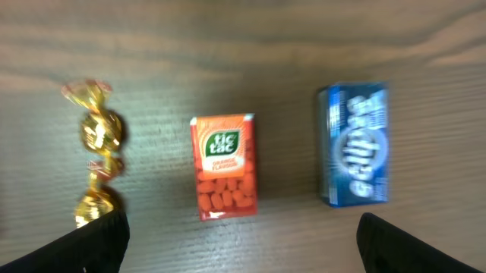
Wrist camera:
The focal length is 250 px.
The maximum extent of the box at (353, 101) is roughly 7.7 cm.
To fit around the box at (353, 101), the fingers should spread 4.1 cm.
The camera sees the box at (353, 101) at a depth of 15.4 cm.
